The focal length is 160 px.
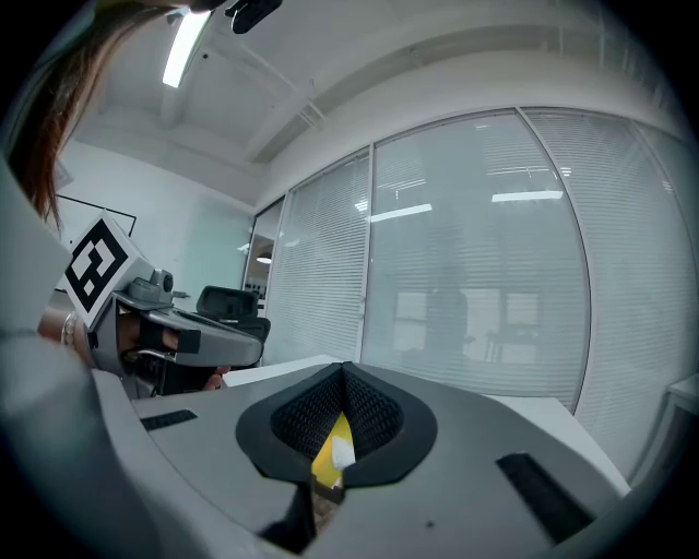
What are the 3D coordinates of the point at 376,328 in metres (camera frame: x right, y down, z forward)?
(0.133, 0.246, 0.816)

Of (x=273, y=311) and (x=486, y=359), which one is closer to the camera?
(x=486, y=359)

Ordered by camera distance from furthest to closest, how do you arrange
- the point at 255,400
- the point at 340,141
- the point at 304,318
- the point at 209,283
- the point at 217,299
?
the point at 209,283, the point at 340,141, the point at 304,318, the point at 217,299, the point at 255,400

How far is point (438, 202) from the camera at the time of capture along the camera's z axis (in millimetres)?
727

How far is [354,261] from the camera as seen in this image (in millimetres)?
967

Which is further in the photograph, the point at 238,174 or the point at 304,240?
the point at 238,174

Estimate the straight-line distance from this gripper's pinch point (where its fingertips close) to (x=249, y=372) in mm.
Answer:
687

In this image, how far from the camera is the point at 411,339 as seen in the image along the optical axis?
0.707m

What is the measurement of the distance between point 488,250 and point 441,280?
24.1 cm

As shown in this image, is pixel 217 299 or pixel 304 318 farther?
pixel 304 318

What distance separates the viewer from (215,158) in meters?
1.607

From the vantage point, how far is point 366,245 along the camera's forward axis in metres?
0.928

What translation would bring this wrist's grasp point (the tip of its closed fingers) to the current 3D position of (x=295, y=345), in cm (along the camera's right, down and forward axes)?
(-39.7, 43.3, 103.3)

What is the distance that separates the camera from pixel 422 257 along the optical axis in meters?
0.742

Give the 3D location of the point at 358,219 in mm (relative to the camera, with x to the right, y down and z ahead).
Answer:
(54, -379, 1007)

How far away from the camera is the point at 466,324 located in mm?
581

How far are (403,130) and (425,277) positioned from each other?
3.490 feet

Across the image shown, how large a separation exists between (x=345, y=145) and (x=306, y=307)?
1.404 m

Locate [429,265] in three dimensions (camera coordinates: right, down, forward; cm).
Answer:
(36.6, -6.5, 71.5)

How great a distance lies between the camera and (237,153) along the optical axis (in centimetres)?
183.4

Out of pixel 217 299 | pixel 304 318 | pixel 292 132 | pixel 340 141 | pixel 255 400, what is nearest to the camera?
pixel 255 400

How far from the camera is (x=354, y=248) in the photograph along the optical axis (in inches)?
38.76

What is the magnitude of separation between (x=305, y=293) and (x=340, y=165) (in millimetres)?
1103

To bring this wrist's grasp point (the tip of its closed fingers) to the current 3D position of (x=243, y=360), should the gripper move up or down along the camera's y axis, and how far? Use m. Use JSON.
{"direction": "down", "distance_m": 0.020}

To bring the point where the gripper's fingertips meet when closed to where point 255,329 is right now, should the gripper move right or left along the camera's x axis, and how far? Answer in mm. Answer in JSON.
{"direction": "left", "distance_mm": 533}

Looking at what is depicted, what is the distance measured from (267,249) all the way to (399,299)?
171.1 centimetres

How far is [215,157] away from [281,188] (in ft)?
4.078
